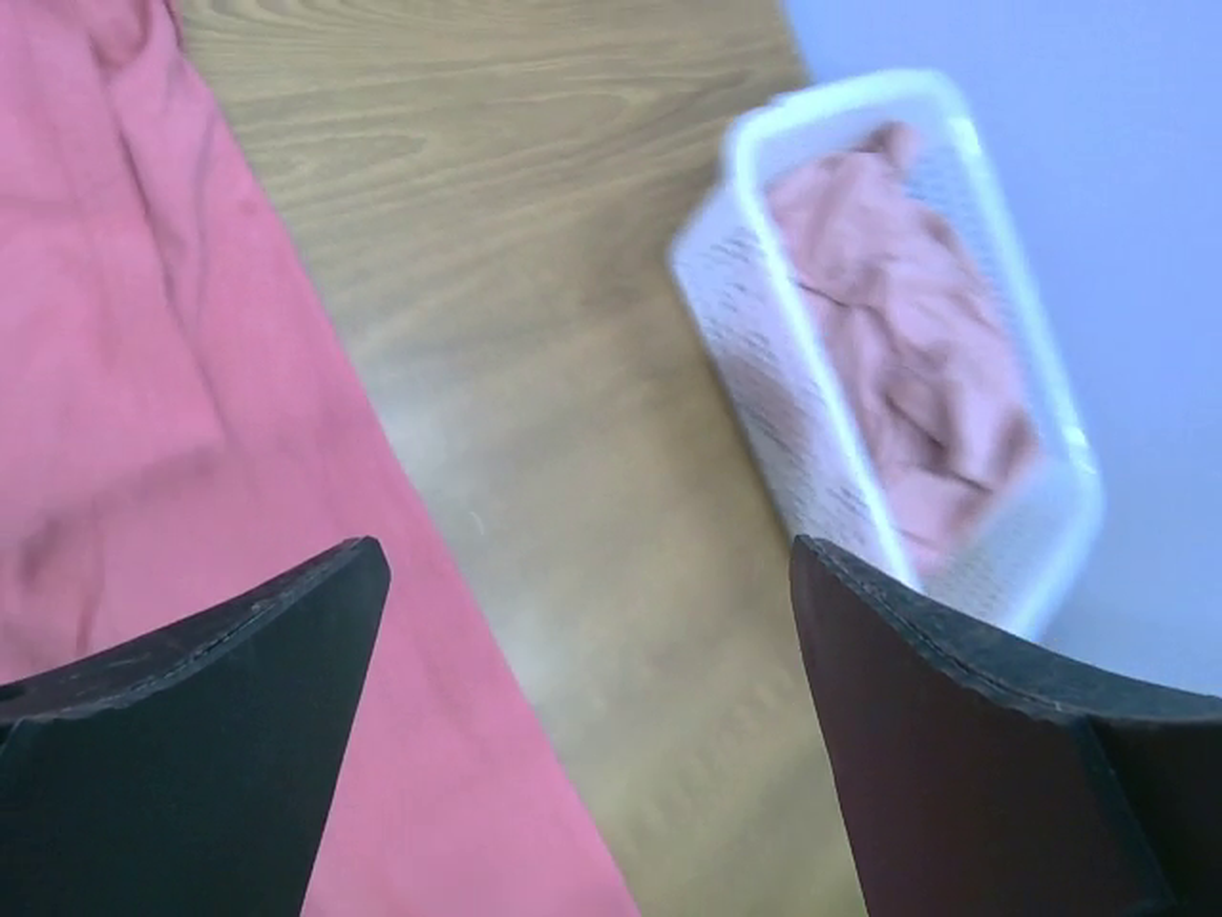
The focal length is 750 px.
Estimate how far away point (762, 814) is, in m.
0.468
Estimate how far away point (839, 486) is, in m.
0.420
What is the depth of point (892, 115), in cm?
51.1
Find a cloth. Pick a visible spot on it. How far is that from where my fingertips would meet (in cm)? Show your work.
Where the fingertips would meet: pixel (586, 550), depth ≈ 14.9 cm
Cloth: pixel (892, 287), depth ≈ 49.6 cm
Ahead = object depth - fingertip depth = 49.6 - 14.9 = 34.7 cm
Right of the fingertips ≈ 19.0 cm
Down from the fingertips ≈ -13.7 cm
Total distance = sqrt(ahead^2 + right^2 + down^2) = sqrt(34.7^2 + 19.0^2 + (-13.7)^2) = 41.9 cm
